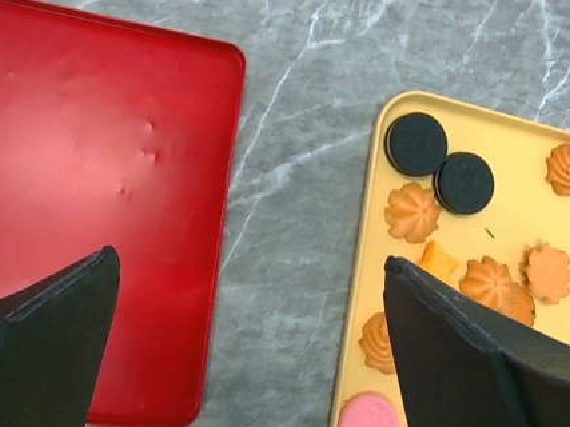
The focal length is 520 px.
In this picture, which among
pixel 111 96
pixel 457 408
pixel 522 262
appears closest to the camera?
pixel 457 408

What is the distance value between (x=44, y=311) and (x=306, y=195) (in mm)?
269

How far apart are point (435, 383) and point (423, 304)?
0.054 ft

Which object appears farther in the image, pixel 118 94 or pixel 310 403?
pixel 310 403

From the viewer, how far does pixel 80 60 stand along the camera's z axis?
0.324 m

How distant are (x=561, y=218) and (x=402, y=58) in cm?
17.9

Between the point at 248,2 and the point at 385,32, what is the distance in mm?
104

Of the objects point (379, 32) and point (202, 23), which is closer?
point (202, 23)

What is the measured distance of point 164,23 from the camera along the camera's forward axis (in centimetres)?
34.0

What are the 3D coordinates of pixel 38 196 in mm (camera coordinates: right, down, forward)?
(-150, -10, 312)

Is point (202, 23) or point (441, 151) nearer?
point (202, 23)

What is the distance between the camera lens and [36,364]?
9.8 cm

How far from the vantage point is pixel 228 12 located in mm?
353

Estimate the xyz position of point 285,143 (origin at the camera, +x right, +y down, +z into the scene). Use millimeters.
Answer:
(0, -48, 359)

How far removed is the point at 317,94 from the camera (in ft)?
1.205

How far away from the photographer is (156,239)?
330mm

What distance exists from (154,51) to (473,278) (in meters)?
0.272

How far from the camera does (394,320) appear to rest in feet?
0.456

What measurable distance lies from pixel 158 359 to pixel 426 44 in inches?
11.65

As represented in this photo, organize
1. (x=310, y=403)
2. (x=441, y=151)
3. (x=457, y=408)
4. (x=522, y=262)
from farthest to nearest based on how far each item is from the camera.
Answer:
(x=522, y=262), (x=441, y=151), (x=310, y=403), (x=457, y=408)

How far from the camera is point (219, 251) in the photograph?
0.339 m

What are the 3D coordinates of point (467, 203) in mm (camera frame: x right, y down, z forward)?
(132, -7, 380)

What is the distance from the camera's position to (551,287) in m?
0.393
